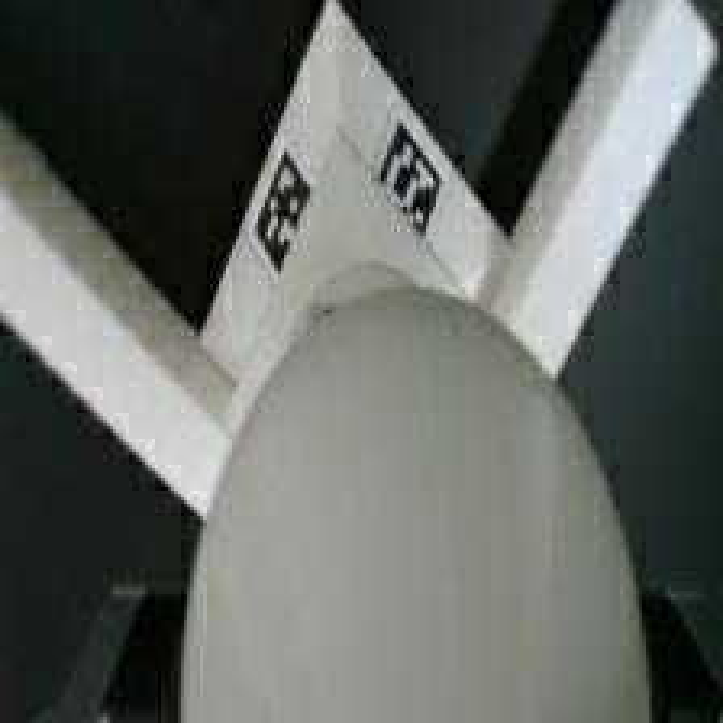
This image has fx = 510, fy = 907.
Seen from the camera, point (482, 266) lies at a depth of 18.4 centimetres.
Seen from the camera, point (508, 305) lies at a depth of 17.8 centimetres.
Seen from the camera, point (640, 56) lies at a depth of 15.9 centimetres.
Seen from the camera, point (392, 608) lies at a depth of 6.5 centimetres.
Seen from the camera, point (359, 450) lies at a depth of 7.0 centimetres.
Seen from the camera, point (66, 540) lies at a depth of 21.1 centimetres.
